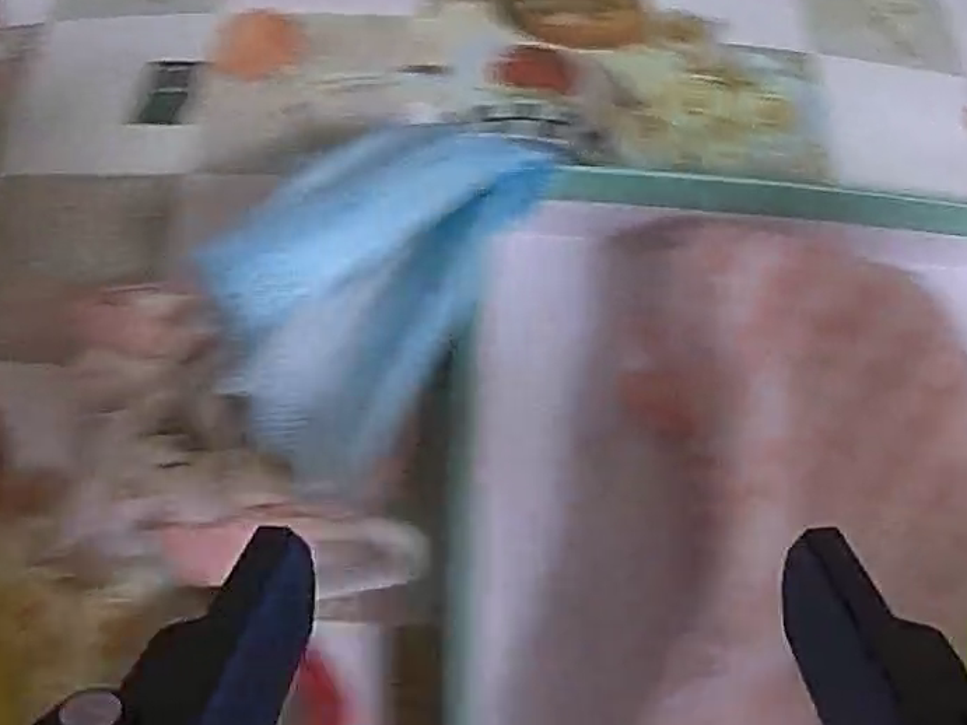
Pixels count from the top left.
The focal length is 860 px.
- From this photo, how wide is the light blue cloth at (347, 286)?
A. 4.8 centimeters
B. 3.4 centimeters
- A. 4.8 centimeters
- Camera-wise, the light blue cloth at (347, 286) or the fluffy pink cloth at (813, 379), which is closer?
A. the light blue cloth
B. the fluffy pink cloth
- A. the light blue cloth
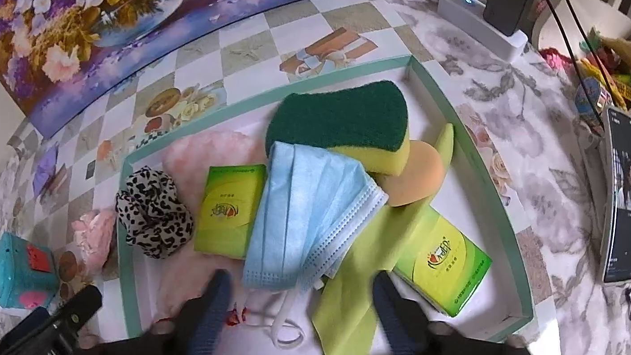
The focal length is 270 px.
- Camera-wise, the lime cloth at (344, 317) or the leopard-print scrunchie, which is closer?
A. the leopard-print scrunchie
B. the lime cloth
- B. the lime cloth
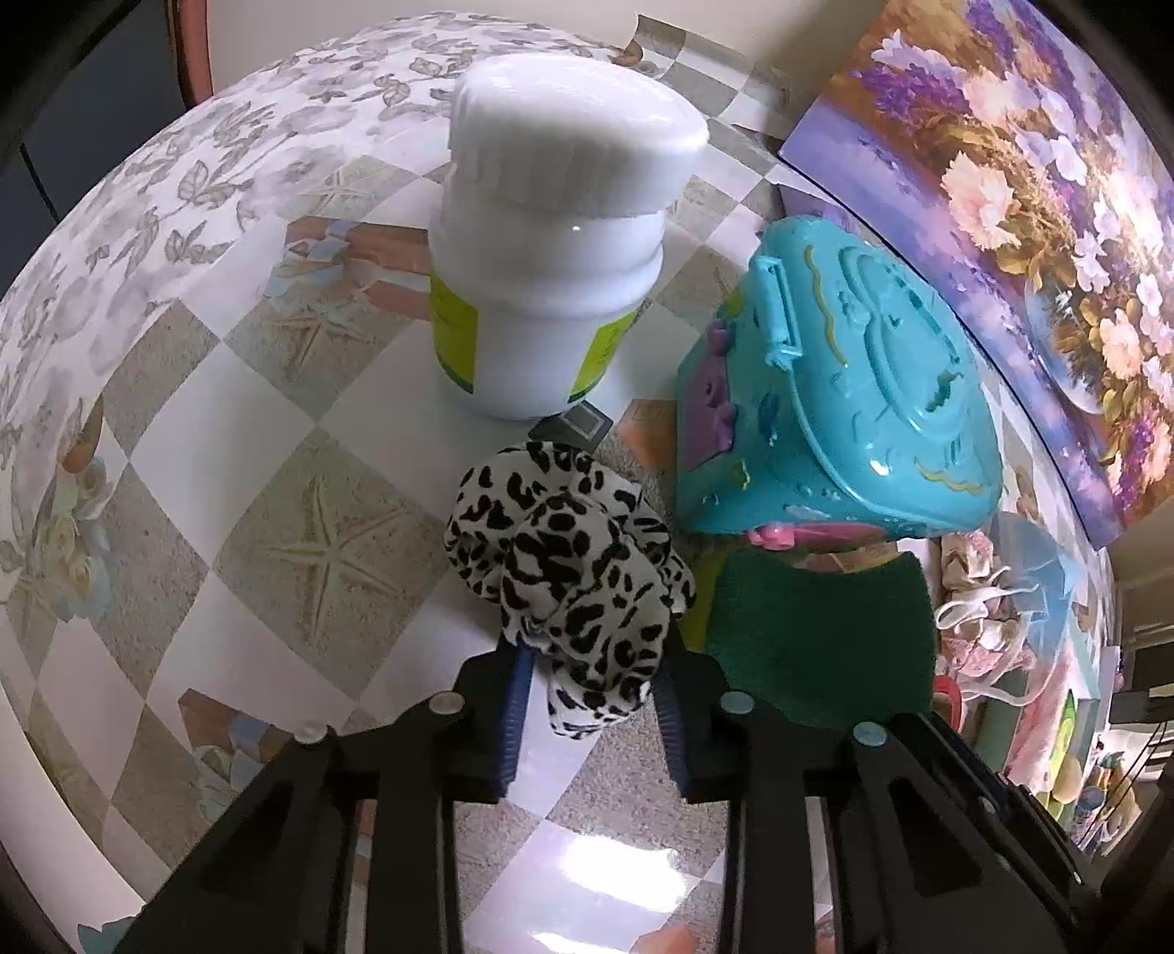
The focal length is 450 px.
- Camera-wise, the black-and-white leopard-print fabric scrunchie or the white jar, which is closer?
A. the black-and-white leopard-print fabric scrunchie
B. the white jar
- B. the white jar
